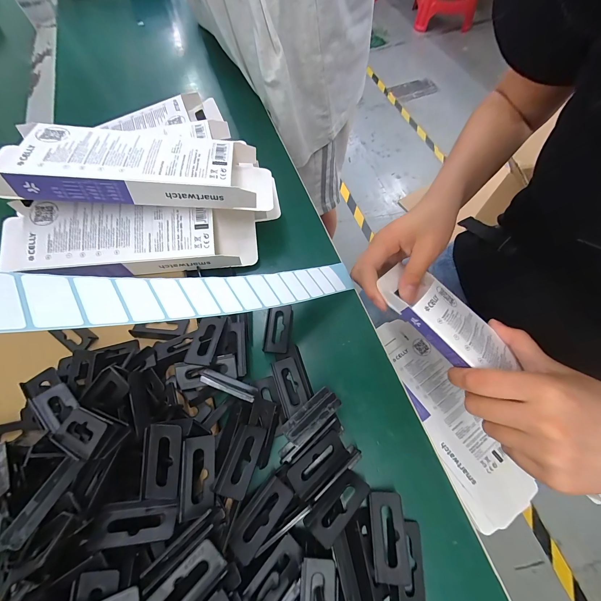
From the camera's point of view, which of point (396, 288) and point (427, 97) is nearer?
point (396, 288)

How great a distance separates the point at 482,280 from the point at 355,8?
1.393ft

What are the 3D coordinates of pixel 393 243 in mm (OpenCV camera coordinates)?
(91, -55, 269)

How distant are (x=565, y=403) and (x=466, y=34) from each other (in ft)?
8.27

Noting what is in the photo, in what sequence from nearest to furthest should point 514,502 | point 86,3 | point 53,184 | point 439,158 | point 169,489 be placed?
point 169,489 → point 53,184 → point 514,502 → point 86,3 → point 439,158

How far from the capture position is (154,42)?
0.55 metres

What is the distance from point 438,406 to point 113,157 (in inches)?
17.01

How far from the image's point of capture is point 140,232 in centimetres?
25.9

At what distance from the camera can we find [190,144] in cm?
26.5

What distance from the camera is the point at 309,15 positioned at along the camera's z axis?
1.019 ft

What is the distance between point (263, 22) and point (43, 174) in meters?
0.27

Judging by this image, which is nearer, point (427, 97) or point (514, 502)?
point (514, 502)

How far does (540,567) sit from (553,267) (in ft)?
2.90

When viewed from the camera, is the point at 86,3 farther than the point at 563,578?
No

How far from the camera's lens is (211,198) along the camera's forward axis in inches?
9.73

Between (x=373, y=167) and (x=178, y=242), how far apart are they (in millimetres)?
1357

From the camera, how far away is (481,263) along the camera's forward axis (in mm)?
462

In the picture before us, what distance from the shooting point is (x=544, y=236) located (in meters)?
0.42

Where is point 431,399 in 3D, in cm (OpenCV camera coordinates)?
(16.5, 12.5, 34.8)

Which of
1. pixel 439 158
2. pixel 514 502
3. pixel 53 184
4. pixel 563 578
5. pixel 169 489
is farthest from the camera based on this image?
pixel 439 158

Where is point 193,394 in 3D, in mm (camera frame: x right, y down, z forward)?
(-86, 75, 222)

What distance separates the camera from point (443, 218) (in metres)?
0.27

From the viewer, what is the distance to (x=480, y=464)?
0.32 meters
